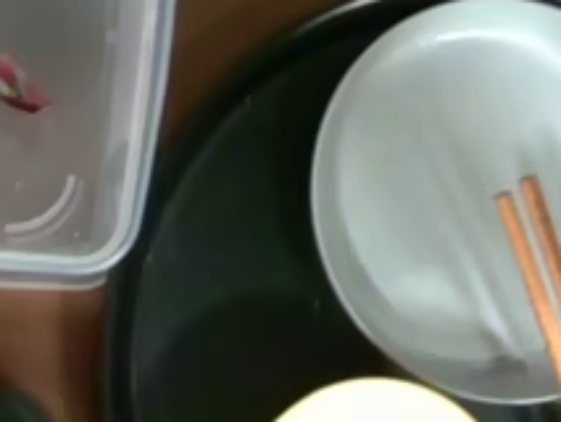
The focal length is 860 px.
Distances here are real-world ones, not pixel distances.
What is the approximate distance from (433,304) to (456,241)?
0.107ft

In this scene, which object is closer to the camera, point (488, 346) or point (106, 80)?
point (106, 80)

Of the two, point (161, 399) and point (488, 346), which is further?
point (488, 346)

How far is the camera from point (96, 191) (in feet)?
1.238

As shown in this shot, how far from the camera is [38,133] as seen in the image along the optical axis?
1.230 ft

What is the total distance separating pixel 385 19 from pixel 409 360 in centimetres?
15.9

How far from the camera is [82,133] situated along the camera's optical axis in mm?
381

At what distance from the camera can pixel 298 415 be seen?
1.132 feet

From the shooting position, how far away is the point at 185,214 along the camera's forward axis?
0.390m

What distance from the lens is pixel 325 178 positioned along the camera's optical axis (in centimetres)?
39.6

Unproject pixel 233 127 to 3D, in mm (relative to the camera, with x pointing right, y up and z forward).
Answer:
(-23, 38, 401)

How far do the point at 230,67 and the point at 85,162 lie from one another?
3.27 inches

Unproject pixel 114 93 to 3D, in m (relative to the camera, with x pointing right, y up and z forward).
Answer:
(-0.075, 0.053, 0.381)

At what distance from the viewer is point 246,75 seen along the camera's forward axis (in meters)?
0.394

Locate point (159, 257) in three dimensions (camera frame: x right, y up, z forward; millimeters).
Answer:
(-56, -21, 385)

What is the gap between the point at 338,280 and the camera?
15.07 inches

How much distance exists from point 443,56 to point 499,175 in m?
0.063

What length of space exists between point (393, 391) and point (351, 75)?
0.458ft

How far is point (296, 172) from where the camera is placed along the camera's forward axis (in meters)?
0.407

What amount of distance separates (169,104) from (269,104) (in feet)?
0.154
